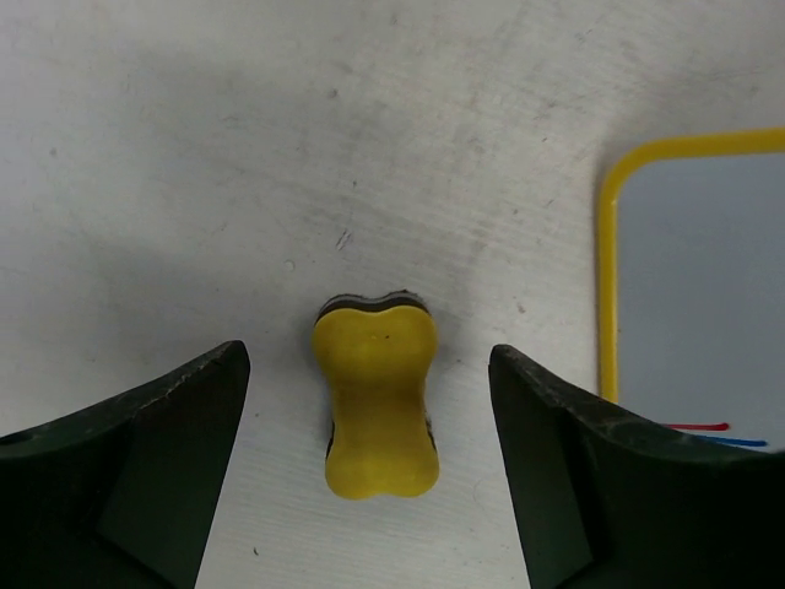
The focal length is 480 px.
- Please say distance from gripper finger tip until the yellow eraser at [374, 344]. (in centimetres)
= 0.4
